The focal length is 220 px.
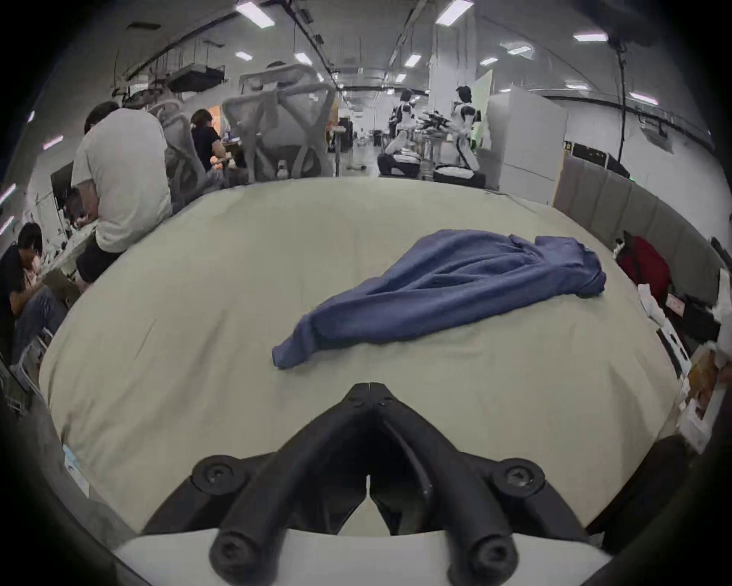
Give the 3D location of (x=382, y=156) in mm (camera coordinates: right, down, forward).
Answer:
(260, -2203, 3056)

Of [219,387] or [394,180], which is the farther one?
[394,180]

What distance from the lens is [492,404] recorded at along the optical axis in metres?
0.171

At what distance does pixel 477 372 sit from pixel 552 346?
136 mm

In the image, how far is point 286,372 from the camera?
0.647 feet

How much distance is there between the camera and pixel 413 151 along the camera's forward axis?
3.208m

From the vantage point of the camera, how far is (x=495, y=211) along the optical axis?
0.626 m

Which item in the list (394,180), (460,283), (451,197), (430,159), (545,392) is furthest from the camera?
(430,159)

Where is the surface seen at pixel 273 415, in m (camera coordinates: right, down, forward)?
(-0.083, 0.109, 0.163)

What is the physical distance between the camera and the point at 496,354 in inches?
8.50

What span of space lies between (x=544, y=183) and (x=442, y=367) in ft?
11.871

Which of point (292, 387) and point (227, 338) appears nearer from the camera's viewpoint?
point (292, 387)

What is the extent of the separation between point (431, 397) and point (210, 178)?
1.772 meters

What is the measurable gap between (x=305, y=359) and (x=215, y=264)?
0.291m

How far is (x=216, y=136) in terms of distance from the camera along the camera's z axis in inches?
41.89

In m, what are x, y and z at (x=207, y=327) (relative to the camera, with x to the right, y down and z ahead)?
(-0.208, 0.045, 0.232)

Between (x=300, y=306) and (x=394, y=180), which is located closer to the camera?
(x=300, y=306)

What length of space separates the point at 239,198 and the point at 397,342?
2.685ft

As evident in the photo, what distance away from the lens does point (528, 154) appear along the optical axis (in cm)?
202.0

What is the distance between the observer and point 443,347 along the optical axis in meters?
0.226

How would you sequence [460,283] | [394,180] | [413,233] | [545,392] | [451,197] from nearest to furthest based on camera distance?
1. [545,392]
2. [460,283]
3. [413,233]
4. [451,197]
5. [394,180]

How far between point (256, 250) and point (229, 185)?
4.650 ft

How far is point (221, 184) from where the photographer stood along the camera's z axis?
4.005 feet
